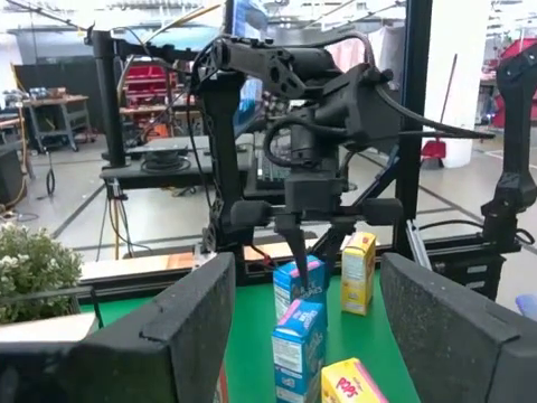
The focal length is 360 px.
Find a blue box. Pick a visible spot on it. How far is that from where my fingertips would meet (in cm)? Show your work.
Where the fingertips would meet: at (309, 268), depth ≈ 11.0 cm
Blue box: at (286, 275), depth ≈ 52.2 cm
Forward = object depth − fingertip depth = 52.2 − 11.0 = 41.2 cm
Right of the fingertips ≈ 0.5 cm
Down from the fingertips ≈ 8.3 cm
Straight-line distance = √(forward² + right² + down²) = √(41.2² + 0.5² + 8.3²) = 42.0 cm
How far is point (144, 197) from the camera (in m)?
3.924
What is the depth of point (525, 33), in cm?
451.9
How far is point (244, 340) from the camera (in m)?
0.576
